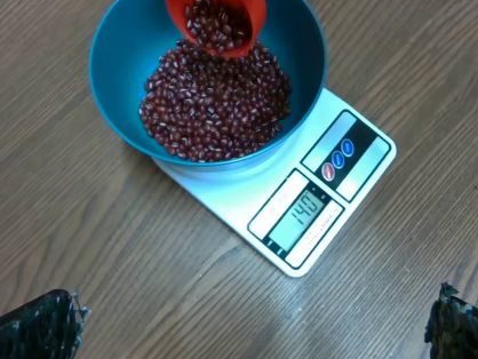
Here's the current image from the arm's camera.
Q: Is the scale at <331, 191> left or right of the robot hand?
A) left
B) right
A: B
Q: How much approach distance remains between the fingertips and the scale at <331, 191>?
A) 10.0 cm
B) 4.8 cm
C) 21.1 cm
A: C
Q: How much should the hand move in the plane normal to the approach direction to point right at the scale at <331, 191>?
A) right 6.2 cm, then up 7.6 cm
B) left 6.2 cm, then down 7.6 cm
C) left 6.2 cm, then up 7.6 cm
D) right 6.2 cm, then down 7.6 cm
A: D
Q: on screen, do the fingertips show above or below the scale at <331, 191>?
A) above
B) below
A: B
